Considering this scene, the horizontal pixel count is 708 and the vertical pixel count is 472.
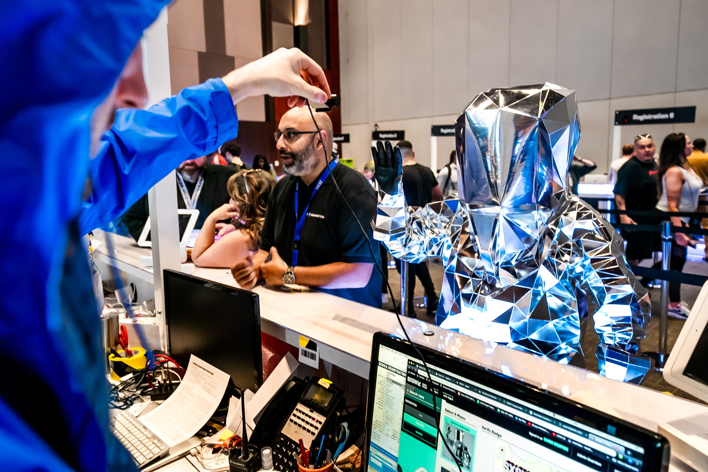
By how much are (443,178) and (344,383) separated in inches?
238

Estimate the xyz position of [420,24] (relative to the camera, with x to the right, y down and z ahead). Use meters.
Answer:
(1.48, -4.69, 9.89)

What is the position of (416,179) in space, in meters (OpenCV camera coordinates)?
(0.63, -0.58, 4.51)

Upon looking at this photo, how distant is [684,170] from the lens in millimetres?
4648

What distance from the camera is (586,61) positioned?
7703 millimetres

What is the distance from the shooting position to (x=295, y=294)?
6.03 ft

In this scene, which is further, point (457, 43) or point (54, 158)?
point (457, 43)

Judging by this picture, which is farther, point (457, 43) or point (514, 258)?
point (457, 43)

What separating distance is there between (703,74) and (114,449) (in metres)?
8.71

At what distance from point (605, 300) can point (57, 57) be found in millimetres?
1324

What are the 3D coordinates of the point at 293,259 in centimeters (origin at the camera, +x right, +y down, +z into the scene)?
(-31, 12, 228)

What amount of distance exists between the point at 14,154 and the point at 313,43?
1162 centimetres

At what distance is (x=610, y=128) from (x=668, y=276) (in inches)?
219

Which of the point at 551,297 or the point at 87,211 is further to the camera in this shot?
the point at 551,297

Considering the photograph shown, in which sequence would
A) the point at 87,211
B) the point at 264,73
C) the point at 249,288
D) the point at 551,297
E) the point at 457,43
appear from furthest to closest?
the point at 457,43
the point at 249,288
the point at 551,297
the point at 264,73
the point at 87,211

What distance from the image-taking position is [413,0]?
32.6 feet

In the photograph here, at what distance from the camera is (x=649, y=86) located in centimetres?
712

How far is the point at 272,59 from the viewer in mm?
1049

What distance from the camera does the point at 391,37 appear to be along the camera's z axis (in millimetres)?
10531

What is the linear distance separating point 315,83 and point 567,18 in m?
8.31

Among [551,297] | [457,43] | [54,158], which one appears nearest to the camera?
[54,158]

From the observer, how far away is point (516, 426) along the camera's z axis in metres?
0.72

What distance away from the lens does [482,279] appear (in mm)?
1367
